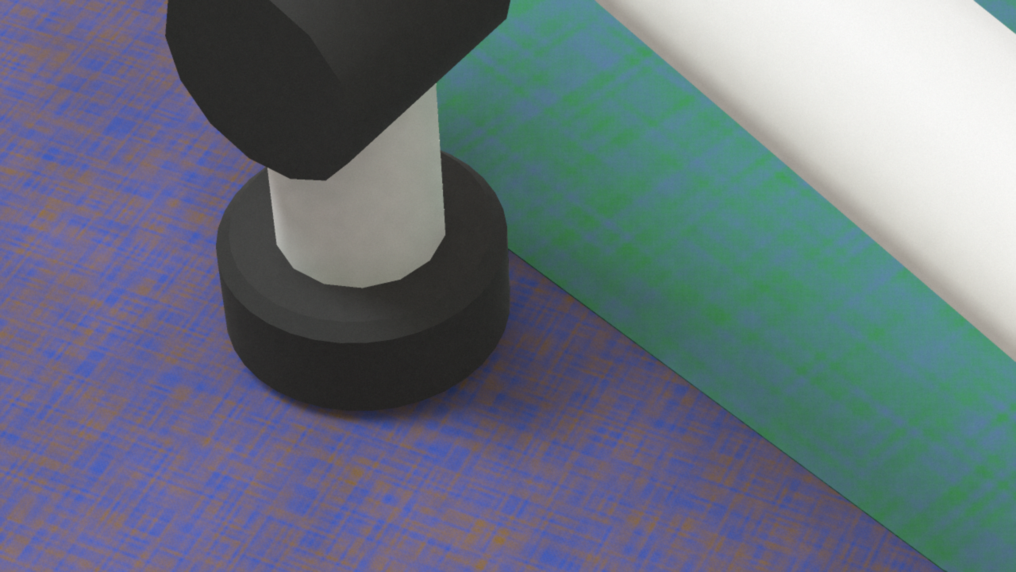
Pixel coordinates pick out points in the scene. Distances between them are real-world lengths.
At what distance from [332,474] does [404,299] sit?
0.051 metres

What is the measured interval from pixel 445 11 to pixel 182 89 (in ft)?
0.605

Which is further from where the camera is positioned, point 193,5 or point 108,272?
point 108,272

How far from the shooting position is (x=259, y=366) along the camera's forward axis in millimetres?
812

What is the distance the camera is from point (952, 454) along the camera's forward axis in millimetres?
795

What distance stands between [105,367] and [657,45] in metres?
0.297

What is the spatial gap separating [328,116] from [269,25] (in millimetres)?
27

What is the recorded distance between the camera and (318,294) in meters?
0.796

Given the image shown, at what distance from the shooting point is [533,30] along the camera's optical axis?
3.019 feet

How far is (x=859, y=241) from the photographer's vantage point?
0.852 m

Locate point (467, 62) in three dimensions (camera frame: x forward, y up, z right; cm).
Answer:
(91.1, 6.9, -1.3)

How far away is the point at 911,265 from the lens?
55.0cm

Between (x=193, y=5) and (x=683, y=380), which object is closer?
(x=193, y=5)

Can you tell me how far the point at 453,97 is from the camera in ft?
2.953

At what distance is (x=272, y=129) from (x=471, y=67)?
170 millimetres

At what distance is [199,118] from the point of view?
35.34 inches

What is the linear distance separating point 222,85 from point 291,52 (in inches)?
1.36

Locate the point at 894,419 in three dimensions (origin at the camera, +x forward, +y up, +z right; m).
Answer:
(0.804, -0.036, 0.105)

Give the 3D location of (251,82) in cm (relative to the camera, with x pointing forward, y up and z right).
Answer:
(74.2, 5.1, -6.4)

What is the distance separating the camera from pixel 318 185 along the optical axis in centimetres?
77.2
